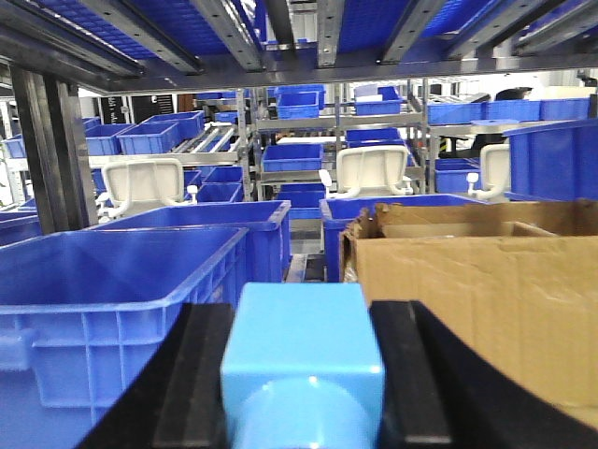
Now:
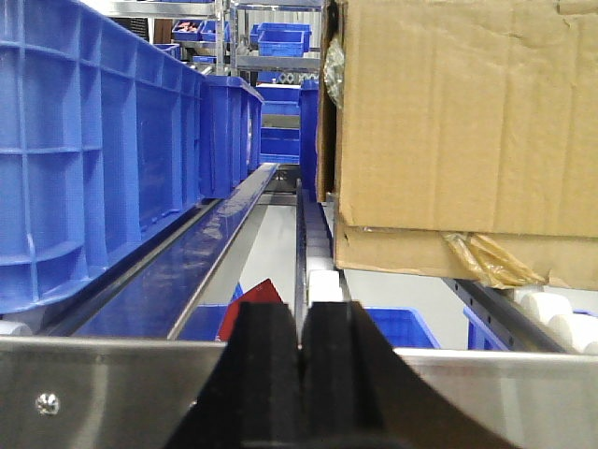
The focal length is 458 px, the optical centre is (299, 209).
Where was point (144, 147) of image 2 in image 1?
hidden
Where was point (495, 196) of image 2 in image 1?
hidden
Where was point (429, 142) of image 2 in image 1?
hidden
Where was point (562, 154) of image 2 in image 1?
[516, 344]
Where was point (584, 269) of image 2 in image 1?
hidden
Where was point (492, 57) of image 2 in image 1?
[459, 279]
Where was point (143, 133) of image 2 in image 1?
hidden
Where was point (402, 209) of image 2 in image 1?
hidden
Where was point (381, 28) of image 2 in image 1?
[381, 260]
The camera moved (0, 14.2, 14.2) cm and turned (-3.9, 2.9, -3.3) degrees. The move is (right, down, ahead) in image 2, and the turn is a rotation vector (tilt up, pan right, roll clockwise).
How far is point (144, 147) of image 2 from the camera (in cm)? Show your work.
Same point in image 1: hidden, so can't triangulate
Depth ≈ 38.3 cm
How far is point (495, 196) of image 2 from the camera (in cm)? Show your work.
Same point in image 1: hidden, so can't triangulate
Depth ≈ 31.2 cm
